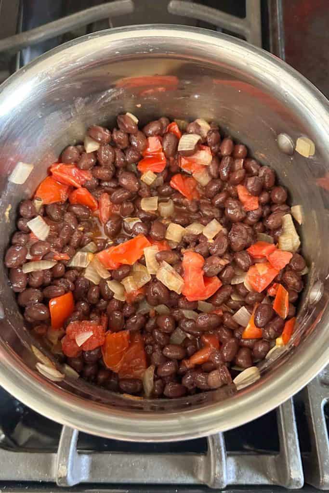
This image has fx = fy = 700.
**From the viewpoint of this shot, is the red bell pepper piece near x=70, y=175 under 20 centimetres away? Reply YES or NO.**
NO

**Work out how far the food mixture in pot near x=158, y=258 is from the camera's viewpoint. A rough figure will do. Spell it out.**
forty-one centimetres

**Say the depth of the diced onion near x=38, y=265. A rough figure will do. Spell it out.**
forty-one centimetres

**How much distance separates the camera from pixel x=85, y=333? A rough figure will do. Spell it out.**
forty centimetres

